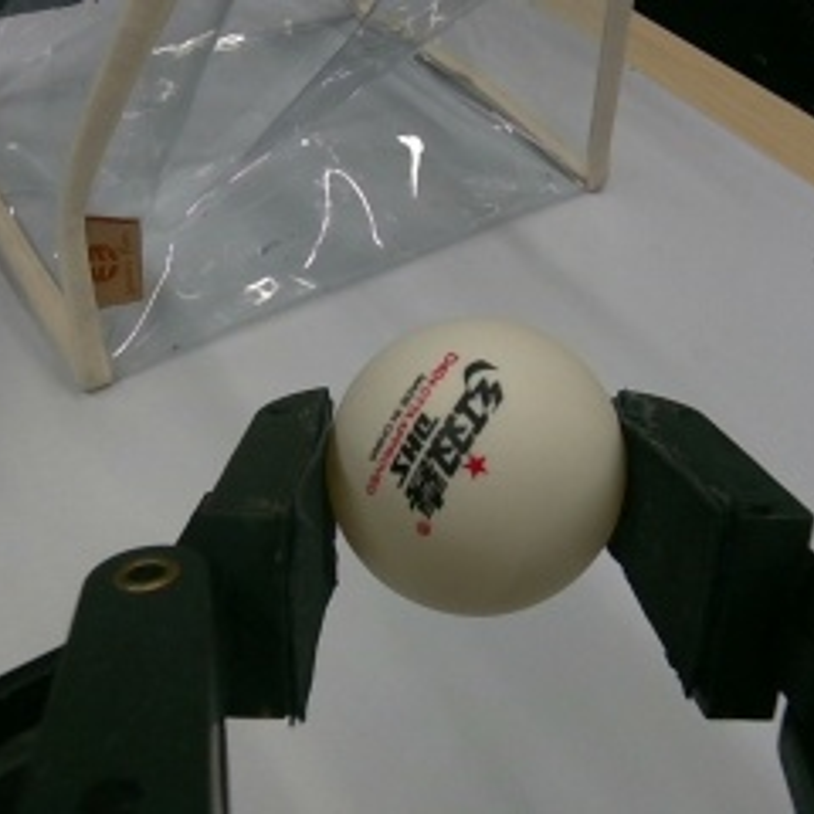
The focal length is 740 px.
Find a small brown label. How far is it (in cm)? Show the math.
Location: (110, 232)
Edges: (113, 218), (113, 303)
Size in the image = 303 - 218 = 85 px
Actual size: about 2.9 cm
Depth = focal length * actual size / size in the image = 740 * 2.9 / 85 = 25.2 cm
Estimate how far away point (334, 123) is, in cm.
37.2
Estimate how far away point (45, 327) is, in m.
0.27
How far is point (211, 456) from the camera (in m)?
0.24
